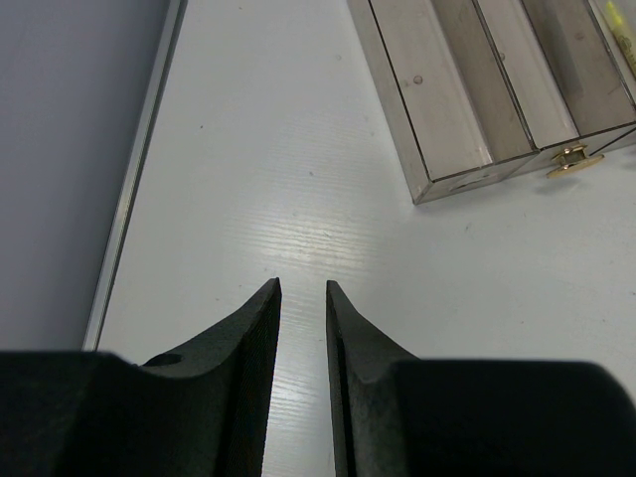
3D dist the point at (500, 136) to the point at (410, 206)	9.1 centimeters.
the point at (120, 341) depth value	32.6 centimeters.
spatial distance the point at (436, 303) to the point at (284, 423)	15.7 centimeters.
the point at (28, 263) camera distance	29.1 centimeters.
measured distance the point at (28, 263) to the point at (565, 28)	50.0 centimeters.
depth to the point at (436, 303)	31.9 centimeters.
